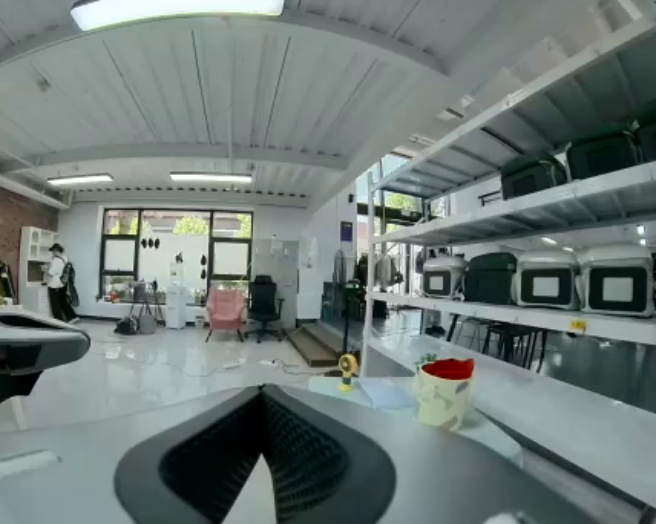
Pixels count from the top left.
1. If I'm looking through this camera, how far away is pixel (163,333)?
3.26 m
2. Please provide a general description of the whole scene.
The photo shows a bright, spacious indoor room with a pale, glossy floor, a ribbed white ceiling and large windows along the far wall. Metal shelving holding several boxy cases stands on the right, while chairs and a person are visible in the background. A dark gripper occupies the foreground, with a light-coloured bucket-like container just beyond it.
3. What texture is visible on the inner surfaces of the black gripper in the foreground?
The inner surfaces have a repeating, grid-like raised texture.
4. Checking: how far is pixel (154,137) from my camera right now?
2.25 m
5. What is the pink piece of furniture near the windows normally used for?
Sitting on.
